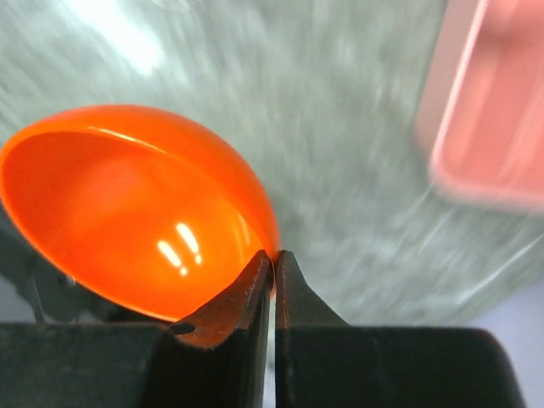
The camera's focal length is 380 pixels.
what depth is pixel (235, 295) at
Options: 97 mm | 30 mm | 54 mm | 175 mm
97 mm
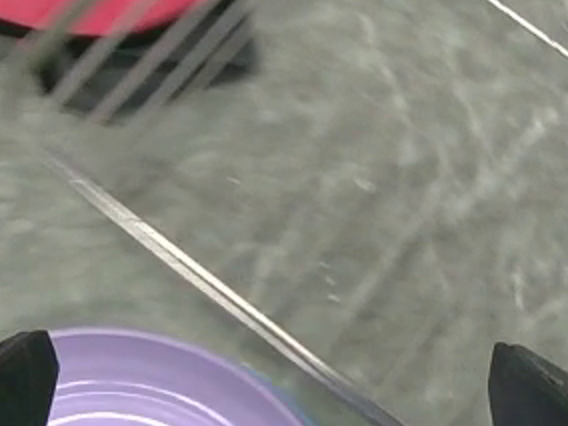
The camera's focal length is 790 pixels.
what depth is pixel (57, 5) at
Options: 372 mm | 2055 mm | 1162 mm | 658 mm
372 mm
